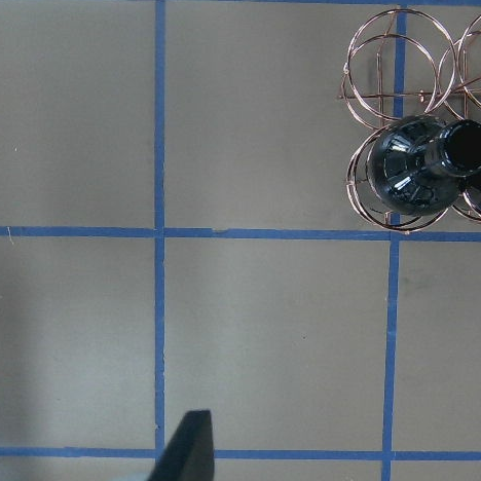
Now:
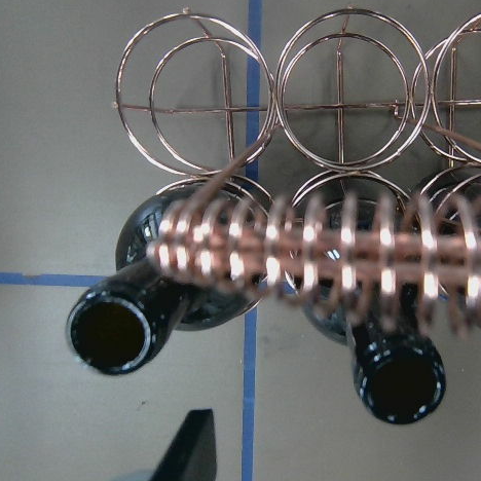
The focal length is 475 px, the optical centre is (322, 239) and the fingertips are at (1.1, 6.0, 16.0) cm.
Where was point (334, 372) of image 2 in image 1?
[461, 307]
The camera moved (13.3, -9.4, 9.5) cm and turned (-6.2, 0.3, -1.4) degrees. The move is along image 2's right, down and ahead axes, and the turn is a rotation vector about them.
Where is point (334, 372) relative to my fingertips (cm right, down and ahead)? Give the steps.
Match in image 1: (461, 307)
Lens distortion: small
Without the rotation = (461, 307) rotated by (6.2, -0.3, 1.4) degrees = (456, 258)
Parallax in x = 456 - 334 = 122 px
Pixels from centre = 456 - 322 = 134 px
Depth = (focal length · move right - pixels from centre · move ahead) / parallax = (475 · 13.3 - 134 · 9.5) / 122 = (6317.5 - 1273) / 122 = 5044.5 / 122 = 41.3 cm
Right of the camera = (x - centre x) · depth / focal length = (334 - 322) · 41.3 / 475 = 1.0 cm
Down from the camera = (y - centre y) · depth / focal length = (372 - 239) · 41.3 / 475 = 11.6 cm
Offset = (right, down, depth) - fingertips = (1.0, 11.6, 41.3) - (1.1, 6.0, 16.0) = (-0.1, 5.6, 25.3) cm
Between the fingers? no
